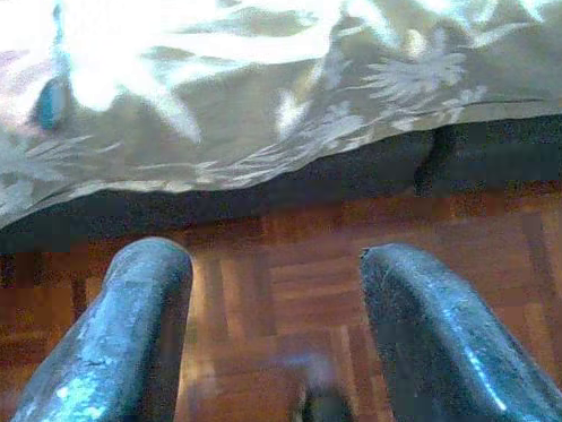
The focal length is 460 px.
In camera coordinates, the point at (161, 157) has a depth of forty-four centimetres.
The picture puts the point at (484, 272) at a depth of seventy-one centimetres.
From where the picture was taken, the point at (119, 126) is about thirty-nine centimetres away.
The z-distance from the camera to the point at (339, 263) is seventy-two centimetres.
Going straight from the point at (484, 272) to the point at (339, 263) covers twenty-two centimetres.
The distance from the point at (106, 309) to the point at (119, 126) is thirty-five centimetres.
